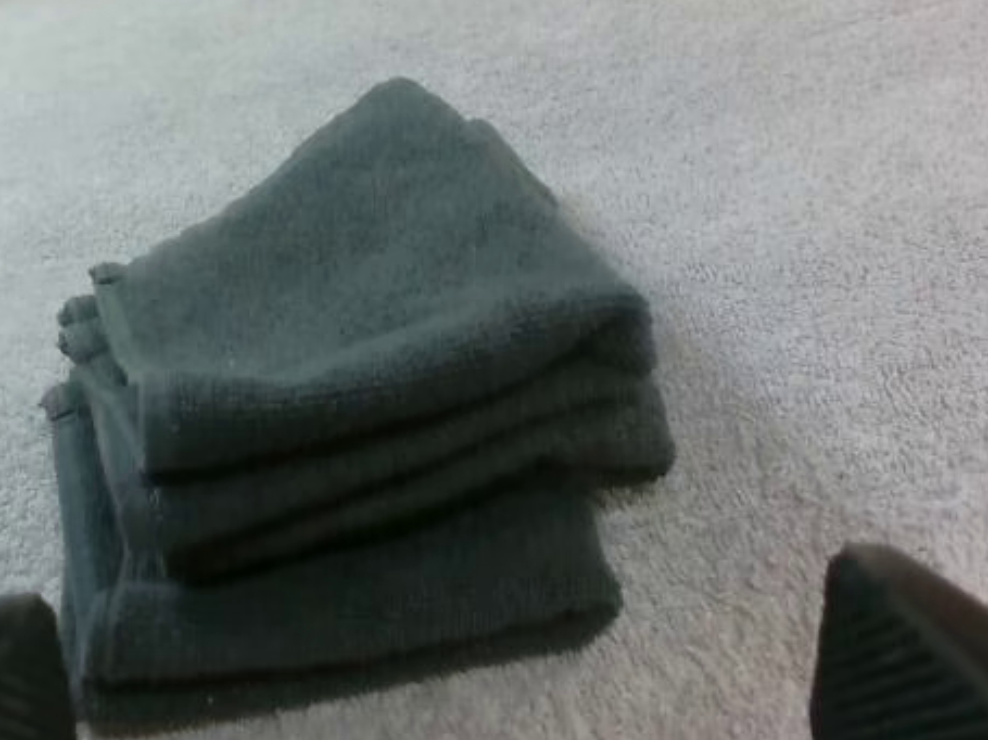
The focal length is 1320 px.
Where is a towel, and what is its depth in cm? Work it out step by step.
Location: (402, 274)
Opposite edges: (96, 320), (560, 219)
Size in pixels = √((560 - 96)² + (320 - 219)²) = 475 px
True size ≈ 14.6 cm
Distance from the camera = focal length × true size / size in pixels = 1320 × 14.6 / 475 = 40.6 cm
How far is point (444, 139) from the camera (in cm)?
42.8
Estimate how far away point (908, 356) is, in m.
0.401
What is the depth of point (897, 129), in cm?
46.7
